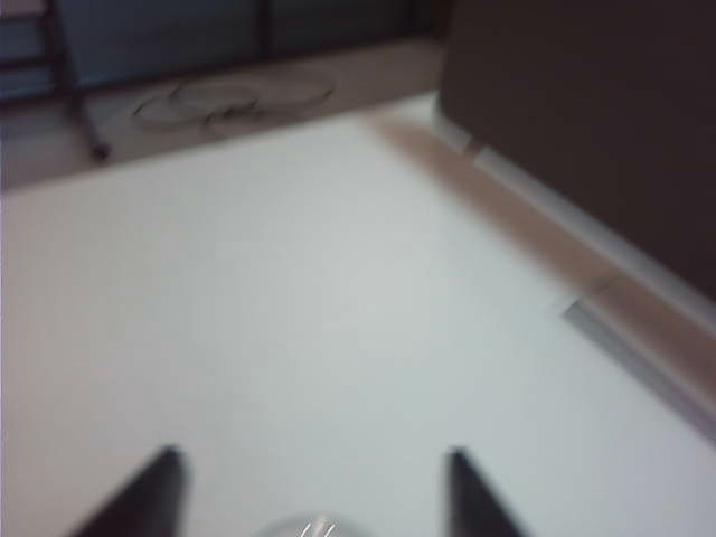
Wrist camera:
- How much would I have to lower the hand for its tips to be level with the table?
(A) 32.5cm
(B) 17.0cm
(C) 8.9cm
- A
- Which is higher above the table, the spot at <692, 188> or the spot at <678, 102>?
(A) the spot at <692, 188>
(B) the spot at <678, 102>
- B
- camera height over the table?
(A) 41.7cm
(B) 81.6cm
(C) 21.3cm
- A
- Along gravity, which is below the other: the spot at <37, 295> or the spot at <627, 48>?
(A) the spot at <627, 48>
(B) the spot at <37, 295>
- B
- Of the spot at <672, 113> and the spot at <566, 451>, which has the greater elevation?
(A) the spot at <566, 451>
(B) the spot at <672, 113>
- B
